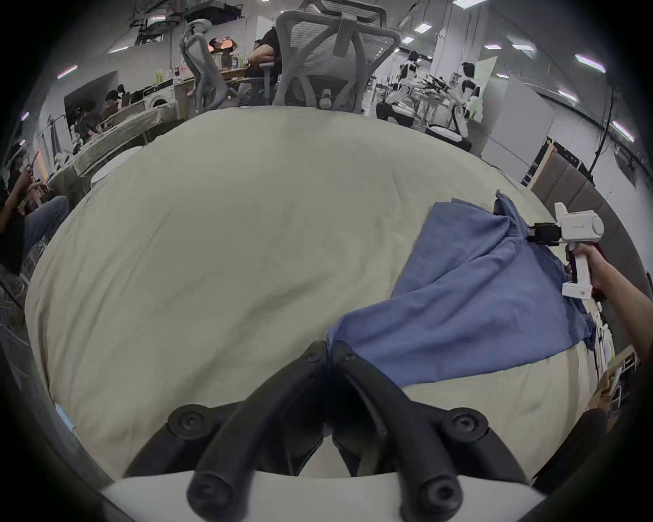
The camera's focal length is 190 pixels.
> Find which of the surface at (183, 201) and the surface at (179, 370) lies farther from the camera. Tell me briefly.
The surface at (183, 201) is further.
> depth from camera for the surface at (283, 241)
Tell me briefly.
Somewhere near 197 mm.
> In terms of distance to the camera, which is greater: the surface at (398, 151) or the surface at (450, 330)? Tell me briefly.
The surface at (398, 151) is the more distant one.
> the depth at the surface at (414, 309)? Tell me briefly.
Roughly 149 mm from the viewpoint.
